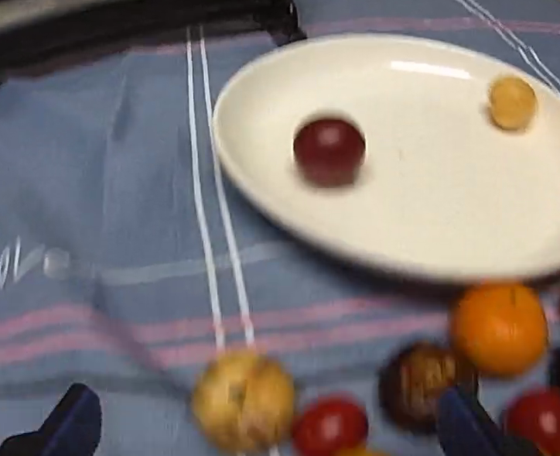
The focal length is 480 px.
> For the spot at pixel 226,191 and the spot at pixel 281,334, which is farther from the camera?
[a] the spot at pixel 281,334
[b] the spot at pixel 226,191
b
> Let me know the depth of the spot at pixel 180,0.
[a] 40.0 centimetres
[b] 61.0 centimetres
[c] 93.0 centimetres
a
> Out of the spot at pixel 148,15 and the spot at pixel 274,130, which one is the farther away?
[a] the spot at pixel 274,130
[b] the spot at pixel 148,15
b
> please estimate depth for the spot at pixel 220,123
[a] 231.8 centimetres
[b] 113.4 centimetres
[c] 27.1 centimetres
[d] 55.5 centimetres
c
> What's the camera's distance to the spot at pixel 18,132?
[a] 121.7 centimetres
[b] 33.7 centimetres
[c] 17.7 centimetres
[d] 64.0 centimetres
b
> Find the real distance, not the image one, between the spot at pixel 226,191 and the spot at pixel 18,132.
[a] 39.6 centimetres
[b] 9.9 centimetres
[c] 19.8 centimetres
c
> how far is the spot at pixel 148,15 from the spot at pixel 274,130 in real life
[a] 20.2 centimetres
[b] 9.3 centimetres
a
